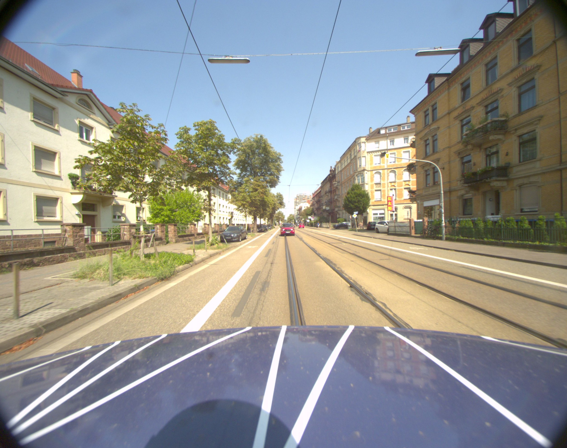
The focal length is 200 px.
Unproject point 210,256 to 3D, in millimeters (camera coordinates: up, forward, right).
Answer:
(-1568, 10161, -3753)

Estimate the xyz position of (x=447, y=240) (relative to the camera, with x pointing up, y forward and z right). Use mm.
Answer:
(-998, 13589, 11122)

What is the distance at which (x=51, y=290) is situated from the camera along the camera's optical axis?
508 cm

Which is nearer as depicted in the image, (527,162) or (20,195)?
(20,195)

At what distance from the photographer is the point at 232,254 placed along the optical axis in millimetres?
11664

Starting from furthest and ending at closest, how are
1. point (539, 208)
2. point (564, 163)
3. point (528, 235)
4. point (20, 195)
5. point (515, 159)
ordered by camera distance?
point (515, 159), point (539, 208), point (564, 163), point (20, 195), point (528, 235)

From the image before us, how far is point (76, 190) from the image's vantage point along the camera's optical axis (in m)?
13.9

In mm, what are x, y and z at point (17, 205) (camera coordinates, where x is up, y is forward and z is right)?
(1120, 11069, -14867)

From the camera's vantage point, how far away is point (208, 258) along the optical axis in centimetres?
971

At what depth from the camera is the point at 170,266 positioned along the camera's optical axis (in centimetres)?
652

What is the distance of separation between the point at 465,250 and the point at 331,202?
207ft

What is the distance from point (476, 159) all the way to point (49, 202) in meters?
32.8

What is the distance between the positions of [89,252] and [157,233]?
16.9 ft

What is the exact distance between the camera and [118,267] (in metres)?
5.96

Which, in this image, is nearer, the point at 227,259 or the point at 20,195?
the point at 227,259

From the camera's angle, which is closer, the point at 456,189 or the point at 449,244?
the point at 449,244

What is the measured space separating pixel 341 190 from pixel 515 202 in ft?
149

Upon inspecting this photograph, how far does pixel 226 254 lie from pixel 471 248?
525 inches

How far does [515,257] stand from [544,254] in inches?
55.4

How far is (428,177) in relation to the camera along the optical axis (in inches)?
940

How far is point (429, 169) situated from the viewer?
23.6 meters

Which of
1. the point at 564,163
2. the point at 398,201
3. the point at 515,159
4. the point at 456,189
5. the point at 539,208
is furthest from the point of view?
the point at 398,201

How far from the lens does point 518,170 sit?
47.6 feet
